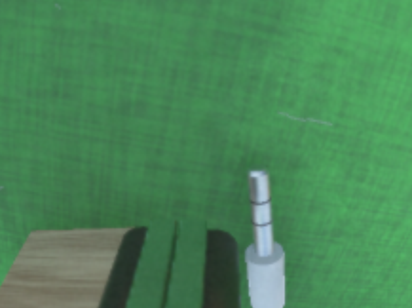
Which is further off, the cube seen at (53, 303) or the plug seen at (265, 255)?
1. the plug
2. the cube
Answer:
1
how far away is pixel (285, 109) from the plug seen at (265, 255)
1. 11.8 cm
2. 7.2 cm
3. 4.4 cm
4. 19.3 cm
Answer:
3
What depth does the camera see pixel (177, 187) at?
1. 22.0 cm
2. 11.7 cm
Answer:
2
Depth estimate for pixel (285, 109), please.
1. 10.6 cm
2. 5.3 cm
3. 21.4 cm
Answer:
1
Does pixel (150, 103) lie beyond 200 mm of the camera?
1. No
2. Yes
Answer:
1
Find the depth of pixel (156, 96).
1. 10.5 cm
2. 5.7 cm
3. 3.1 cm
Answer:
1
